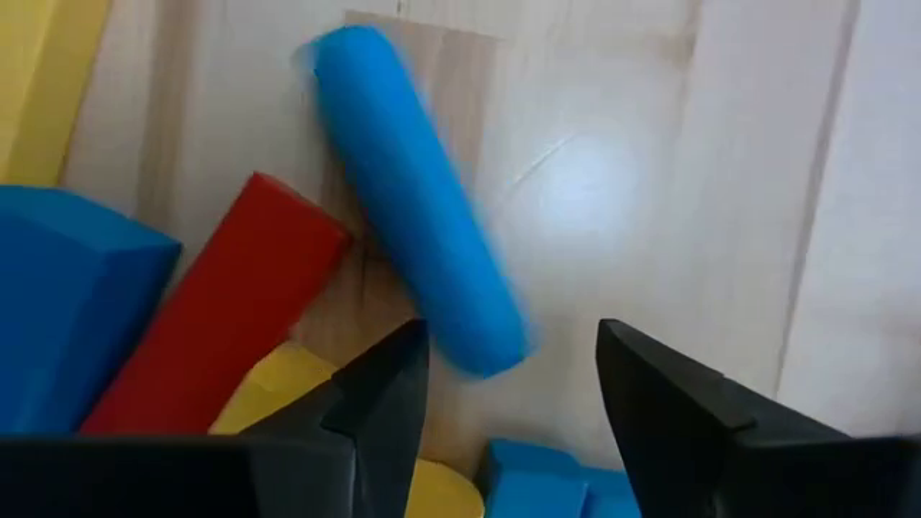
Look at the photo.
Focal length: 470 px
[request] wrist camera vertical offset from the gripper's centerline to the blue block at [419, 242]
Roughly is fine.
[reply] up: 23 mm
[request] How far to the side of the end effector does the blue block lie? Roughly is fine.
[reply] left: 21 mm
